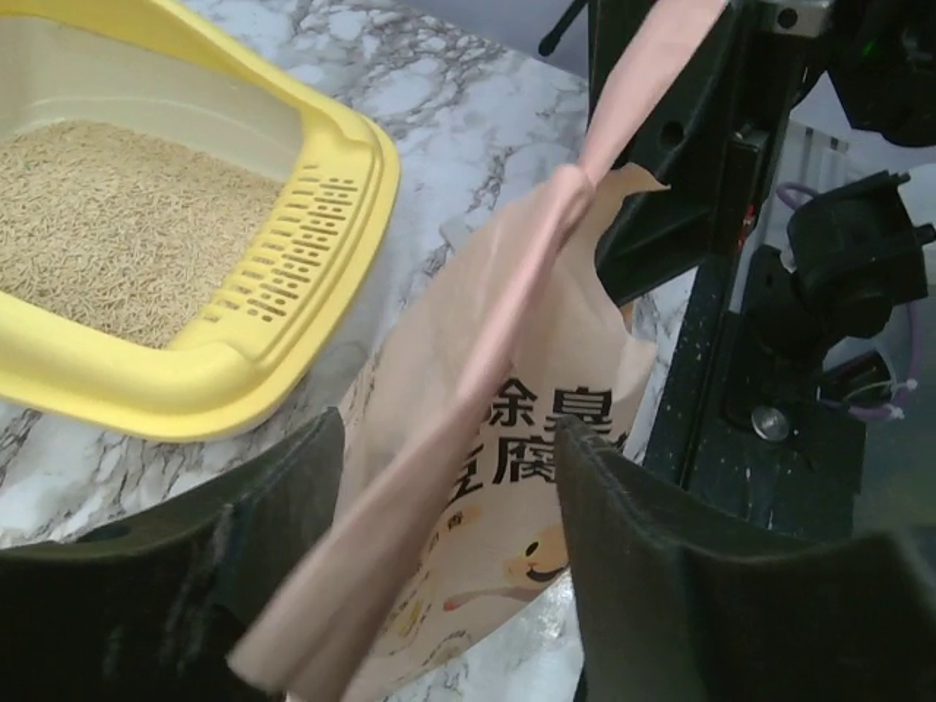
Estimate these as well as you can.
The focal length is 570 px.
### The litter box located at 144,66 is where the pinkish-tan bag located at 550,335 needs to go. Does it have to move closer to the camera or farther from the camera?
farther

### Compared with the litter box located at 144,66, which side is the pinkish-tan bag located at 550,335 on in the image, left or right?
right

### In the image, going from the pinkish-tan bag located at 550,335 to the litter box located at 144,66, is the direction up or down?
up

